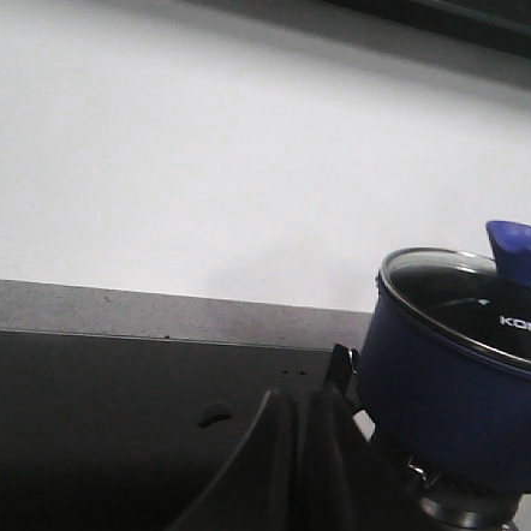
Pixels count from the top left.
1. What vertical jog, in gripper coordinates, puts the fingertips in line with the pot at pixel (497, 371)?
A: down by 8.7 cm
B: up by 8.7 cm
A
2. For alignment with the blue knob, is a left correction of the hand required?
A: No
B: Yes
A
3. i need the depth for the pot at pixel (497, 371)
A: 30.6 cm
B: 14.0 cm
A
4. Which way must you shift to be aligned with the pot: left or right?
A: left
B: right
B
